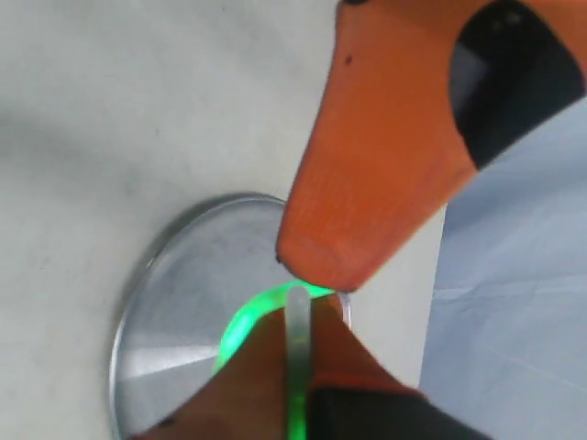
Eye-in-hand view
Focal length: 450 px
### please estimate depth for the plate at (174, 302)
Give it in inches.
13.0

### Say the depth of pixel (51, 176). Give it in inches.
11.1

### which of pixel (286, 27) and pixel (28, 148) does the camera see from farther away
pixel (286, 27)

### Quick one: depth of pixel (363, 314)? Give it in inches.
19.3

### distance the plate at (174, 302) and pixel (286, 27)
Give it in inches.
10.9

### Out of pixel (180, 367) and pixel (437, 377), which is closer in?
pixel (180, 367)

### Could you check if pixel (221, 426) is closer to the camera than 1 inch?
No

